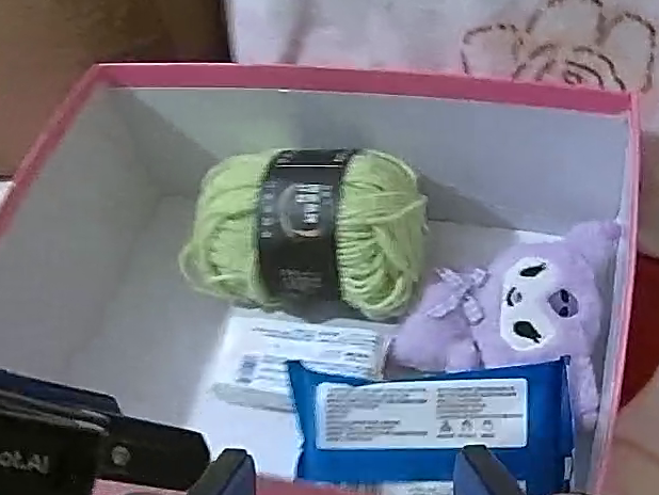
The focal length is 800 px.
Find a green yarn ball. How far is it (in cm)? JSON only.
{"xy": [382, 207], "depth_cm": 36.1}
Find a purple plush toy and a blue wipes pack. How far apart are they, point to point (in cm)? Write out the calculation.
Purple plush toy: at (529, 307), depth ≈ 35.3 cm
Blue wipes pack: at (364, 433), depth ≈ 34.0 cm
Difference across the image ≈ 9.2 cm
Depth difference = 35.3 − 34.0 = 1.3 cm
Straight-line distance = √(difference across the image² + depth difference²) = √(9.2² + 1.3²) = 9.3 cm
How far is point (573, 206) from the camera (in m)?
0.39
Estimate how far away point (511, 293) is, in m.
0.36
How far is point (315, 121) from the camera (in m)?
0.40
